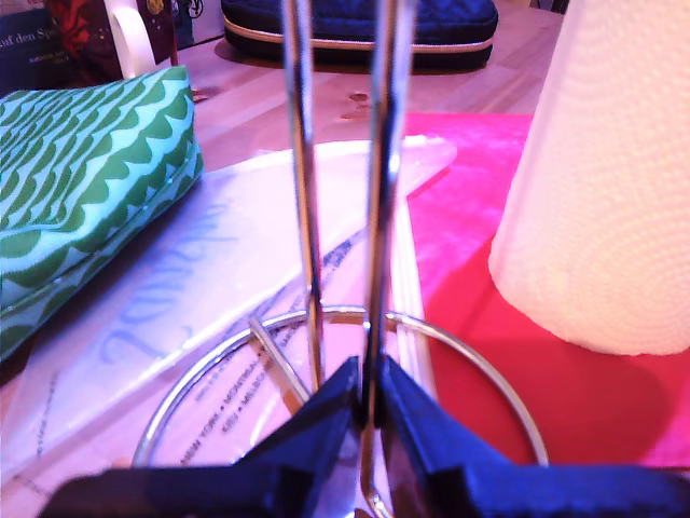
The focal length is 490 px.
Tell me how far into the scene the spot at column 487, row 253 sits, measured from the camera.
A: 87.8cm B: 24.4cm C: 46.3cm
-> B
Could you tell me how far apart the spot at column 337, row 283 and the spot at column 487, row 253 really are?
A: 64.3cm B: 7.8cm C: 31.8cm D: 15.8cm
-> B
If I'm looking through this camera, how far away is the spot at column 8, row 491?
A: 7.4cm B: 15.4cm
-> B
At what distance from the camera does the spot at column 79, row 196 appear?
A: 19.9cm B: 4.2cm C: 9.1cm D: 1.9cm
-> A
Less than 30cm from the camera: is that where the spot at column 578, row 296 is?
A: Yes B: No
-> A
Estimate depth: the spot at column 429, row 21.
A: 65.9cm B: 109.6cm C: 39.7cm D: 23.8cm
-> C
